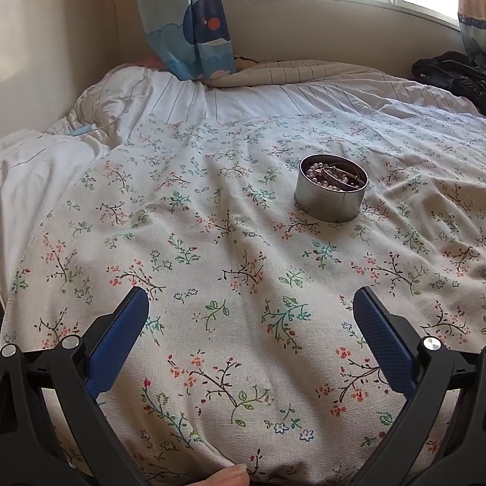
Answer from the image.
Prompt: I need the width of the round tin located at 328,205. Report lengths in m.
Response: 0.091

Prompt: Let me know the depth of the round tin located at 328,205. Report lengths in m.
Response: 0.313

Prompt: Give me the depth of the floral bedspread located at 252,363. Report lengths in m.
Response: 0.177

